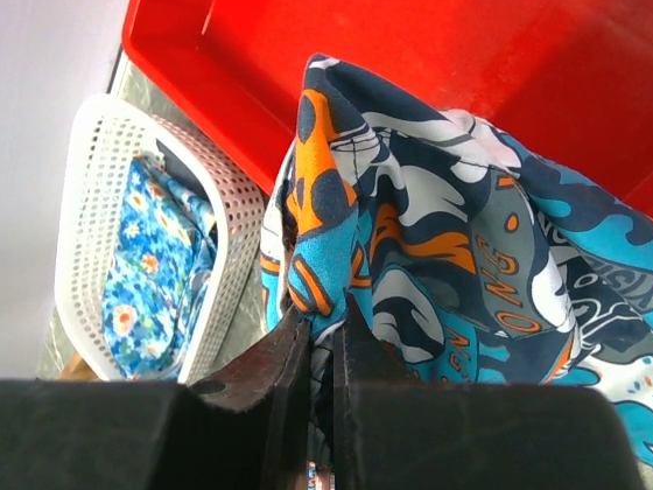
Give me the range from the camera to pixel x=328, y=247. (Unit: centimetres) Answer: ~11.9 centimetres.
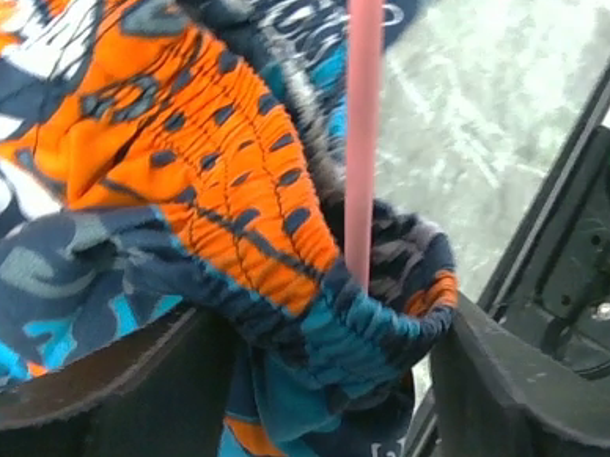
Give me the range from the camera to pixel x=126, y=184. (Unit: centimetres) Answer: ~13.9 centimetres.
